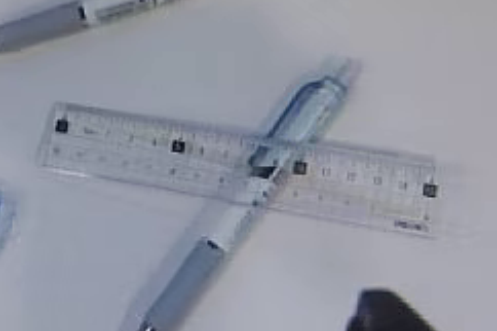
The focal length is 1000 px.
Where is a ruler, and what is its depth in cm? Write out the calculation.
Location: (383, 190)
Endpoints: (43, 134), (438, 198)
Size in the image = sqrt((438 - 43)**2 + (198 - 134)**2) = 400 px
Actual size ~ 16.1 cm
Depth = focal length * actual size / size in the image = 1000 * 16.1 / 400 = 40.3 cm
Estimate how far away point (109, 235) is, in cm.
40.5
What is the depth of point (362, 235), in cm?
39.9
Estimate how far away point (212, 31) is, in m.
0.422
